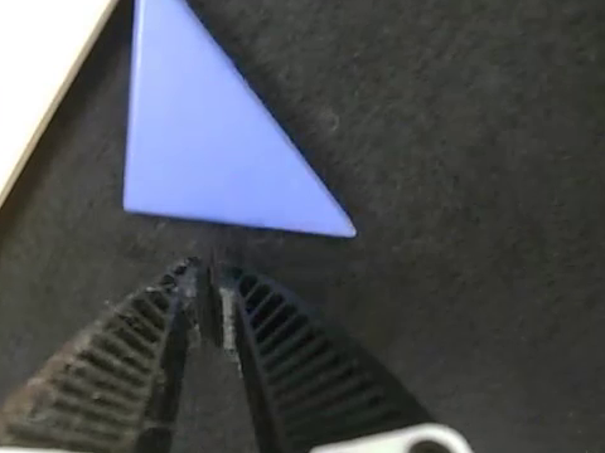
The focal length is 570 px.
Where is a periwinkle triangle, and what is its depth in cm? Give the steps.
Location: (203, 145)
Edges: (124, 189), (254, 92)
Size in the image = √((254 − 124)² + (189 − 92)²) = 162 px
True size ≈ 3.6 cm
Depth = focal length × true size ÷ size in the image = 570 × 3.6 ÷ 162 = 12.7 cm
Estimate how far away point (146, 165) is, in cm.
12.4
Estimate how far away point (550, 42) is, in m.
0.122
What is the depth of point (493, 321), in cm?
14.8
